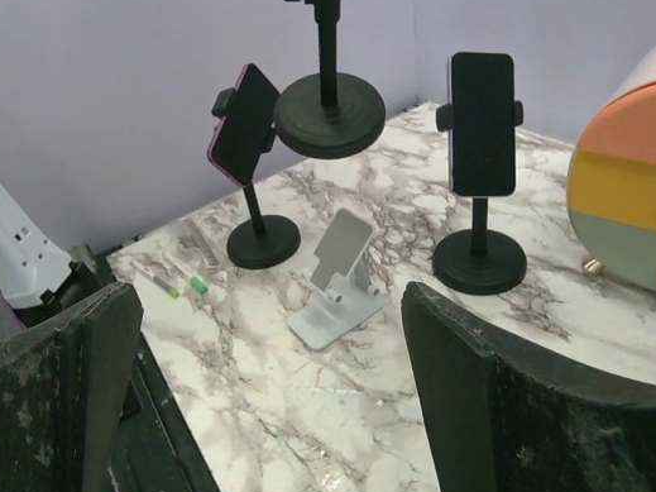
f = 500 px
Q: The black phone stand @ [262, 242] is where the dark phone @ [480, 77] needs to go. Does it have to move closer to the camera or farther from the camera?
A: farther
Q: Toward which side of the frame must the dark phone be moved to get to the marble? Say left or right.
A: left
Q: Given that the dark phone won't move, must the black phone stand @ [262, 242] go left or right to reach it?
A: right
